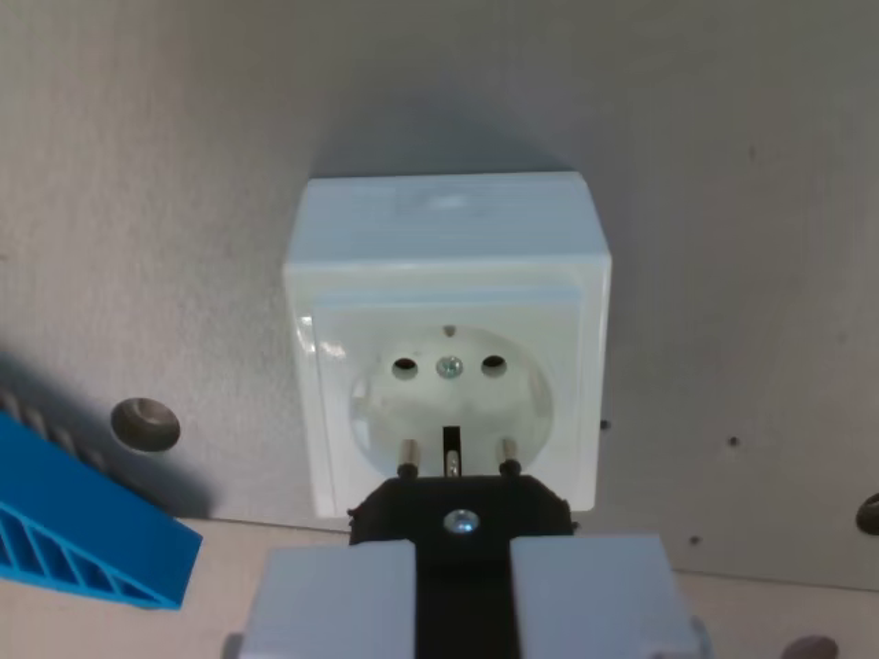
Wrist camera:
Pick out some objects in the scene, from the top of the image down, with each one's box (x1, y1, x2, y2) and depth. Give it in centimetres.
- white power socket: [284, 173, 611, 518], 15.2 cm
- blue plastic part: [0, 413, 202, 610], 20.5 cm

